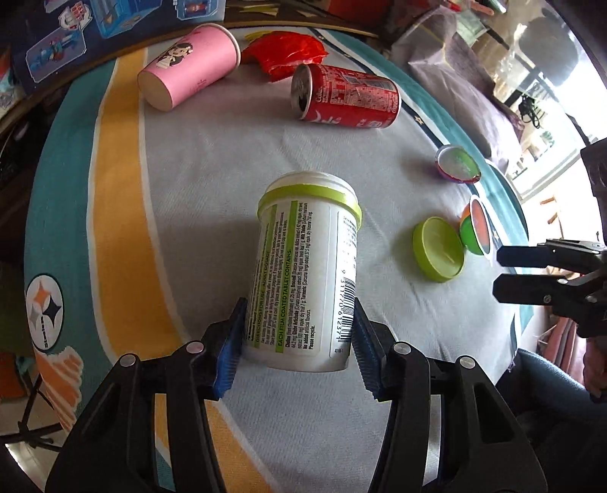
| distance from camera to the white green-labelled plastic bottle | 9 cm |
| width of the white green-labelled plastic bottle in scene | 4 cm |
